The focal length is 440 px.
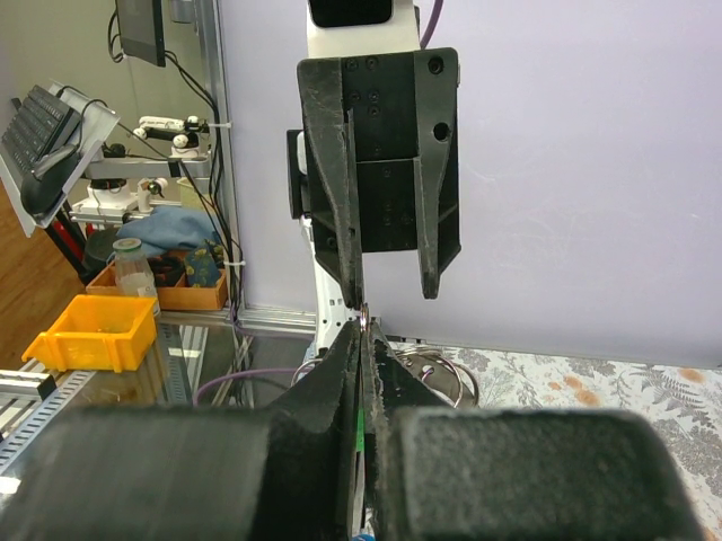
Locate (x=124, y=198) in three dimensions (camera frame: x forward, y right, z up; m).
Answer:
(1.297, -0.711, 0.227)

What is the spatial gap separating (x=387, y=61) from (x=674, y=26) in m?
0.664

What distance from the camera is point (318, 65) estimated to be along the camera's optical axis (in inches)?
8.15

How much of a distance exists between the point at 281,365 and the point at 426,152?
65.7cm

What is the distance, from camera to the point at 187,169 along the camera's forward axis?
767 millimetres

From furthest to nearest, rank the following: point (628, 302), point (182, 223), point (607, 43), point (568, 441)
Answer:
point (182, 223)
point (628, 302)
point (607, 43)
point (568, 441)

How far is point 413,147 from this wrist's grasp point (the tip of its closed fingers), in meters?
0.113

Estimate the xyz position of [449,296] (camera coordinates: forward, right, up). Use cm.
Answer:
(87.8, 16.8, -4.2)

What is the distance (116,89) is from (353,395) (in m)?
2.636

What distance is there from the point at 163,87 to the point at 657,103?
7.242 feet

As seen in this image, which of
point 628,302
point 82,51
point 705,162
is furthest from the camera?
point 82,51

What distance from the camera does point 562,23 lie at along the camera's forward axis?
0.644m

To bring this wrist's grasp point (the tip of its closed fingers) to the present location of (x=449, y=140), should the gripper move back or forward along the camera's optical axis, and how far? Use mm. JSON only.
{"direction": "forward", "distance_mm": 51}

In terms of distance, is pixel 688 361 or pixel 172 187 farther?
pixel 172 187

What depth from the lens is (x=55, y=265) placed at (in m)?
2.194

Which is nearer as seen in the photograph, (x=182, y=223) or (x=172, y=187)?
(x=182, y=223)

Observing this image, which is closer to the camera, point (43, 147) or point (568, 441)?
point (568, 441)

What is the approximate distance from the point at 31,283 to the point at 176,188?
4.087ft

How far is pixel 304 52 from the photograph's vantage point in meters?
0.687

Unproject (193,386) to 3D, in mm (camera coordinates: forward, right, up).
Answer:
(719, -280, -181)

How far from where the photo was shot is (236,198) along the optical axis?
81.1 centimetres

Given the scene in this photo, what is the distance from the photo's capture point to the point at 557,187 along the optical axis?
0.758 m

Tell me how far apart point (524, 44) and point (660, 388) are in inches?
24.61

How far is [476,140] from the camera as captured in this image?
28.89 inches

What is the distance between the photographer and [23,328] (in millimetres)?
1924

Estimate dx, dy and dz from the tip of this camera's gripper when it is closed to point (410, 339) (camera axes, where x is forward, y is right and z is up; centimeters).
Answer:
(76.1, 9.3, -11.4)

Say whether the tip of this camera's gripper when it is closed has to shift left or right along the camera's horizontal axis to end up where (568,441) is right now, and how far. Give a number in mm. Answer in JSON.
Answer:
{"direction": "right", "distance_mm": 16}
